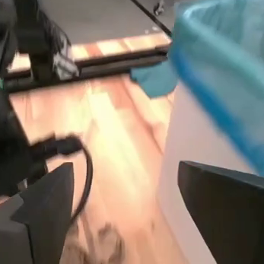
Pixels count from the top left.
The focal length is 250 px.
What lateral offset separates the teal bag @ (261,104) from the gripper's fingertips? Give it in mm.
Right by 75 mm.
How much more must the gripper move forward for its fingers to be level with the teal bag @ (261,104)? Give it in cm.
3.3 cm.
